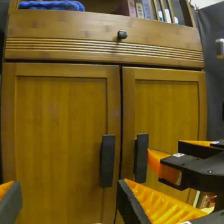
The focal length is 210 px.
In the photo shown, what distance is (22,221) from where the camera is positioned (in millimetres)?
442

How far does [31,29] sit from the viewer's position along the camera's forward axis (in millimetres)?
428

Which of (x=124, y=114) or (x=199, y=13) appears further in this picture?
(x=199, y=13)

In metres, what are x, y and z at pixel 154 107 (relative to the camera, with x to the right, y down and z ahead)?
(0.114, -0.011, 0.535)

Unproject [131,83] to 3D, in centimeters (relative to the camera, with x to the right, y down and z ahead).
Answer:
(5.0, -8.0, 50.9)

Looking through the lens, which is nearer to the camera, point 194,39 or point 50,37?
point 50,37

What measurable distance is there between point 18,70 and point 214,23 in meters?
1.495

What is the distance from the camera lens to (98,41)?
483 millimetres

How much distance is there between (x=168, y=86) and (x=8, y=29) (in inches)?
17.86

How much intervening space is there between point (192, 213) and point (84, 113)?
0.401m

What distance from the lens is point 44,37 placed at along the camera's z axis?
43.9cm

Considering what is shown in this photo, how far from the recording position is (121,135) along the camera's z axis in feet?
1.679

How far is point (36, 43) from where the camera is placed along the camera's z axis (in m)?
0.432

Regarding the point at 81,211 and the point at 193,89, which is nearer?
the point at 81,211

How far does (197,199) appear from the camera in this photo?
0.593 m

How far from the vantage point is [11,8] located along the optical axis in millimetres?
422

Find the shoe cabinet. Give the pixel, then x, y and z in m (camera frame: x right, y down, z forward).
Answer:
(101,111), at (-0.026, -0.002, 0.490)

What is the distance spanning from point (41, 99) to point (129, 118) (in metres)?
0.222
